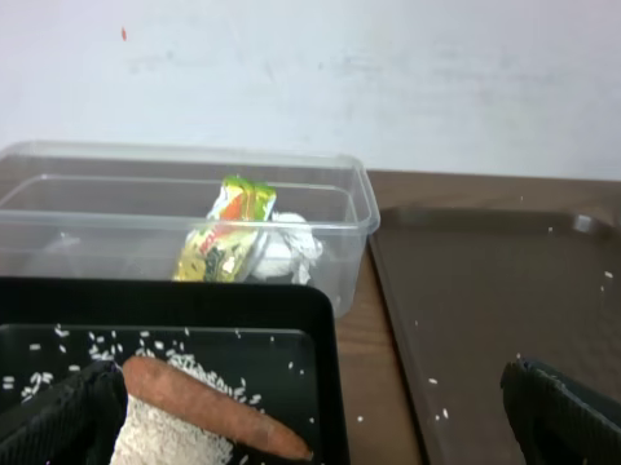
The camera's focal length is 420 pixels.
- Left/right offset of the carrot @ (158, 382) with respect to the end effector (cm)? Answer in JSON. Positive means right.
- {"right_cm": -9.4}
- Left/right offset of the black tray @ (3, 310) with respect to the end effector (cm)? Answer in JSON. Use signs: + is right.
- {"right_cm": -23.5}
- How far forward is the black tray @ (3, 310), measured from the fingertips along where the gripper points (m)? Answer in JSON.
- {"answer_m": 0.186}
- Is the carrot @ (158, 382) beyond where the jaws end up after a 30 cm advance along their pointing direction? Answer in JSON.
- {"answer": false}
